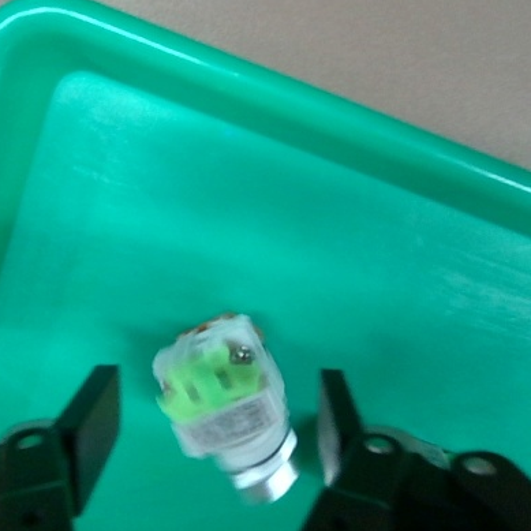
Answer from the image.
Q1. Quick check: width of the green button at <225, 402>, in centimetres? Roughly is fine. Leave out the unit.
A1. 4

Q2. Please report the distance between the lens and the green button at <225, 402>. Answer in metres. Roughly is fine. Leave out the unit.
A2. 0.18

